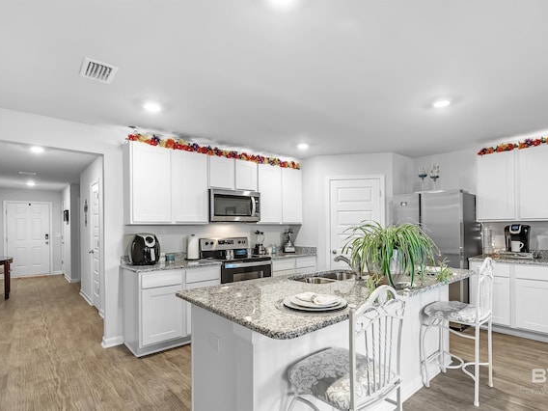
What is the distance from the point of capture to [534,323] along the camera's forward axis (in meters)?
3.54

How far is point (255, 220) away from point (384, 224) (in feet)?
6.33

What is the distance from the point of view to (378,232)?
220 centimetres

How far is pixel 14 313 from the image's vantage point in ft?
17.1

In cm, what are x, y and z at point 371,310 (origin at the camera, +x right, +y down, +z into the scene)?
(47, 50, 154)

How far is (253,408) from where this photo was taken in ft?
5.16

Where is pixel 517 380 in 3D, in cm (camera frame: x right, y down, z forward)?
(205, 147, 266)

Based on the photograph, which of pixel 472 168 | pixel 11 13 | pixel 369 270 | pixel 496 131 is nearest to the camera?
pixel 11 13

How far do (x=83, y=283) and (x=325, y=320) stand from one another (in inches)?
245

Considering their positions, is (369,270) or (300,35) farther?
(369,270)

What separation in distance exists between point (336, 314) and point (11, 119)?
11.1 ft

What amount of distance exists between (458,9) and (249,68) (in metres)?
1.30

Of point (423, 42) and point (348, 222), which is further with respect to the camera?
point (348, 222)

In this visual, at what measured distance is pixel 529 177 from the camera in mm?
3789

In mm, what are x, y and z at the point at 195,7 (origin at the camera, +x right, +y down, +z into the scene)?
(-393, -997, 1656)

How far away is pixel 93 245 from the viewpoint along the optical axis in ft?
17.0

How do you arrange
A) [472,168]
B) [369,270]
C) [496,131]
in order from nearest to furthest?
1. [369,270]
2. [496,131]
3. [472,168]

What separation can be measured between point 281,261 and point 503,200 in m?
3.00

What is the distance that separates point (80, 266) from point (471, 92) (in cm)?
778

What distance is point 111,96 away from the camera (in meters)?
2.80

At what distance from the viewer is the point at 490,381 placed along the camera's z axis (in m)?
2.56

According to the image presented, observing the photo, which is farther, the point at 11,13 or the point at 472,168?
the point at 472,168

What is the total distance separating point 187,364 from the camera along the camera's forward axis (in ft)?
10.5
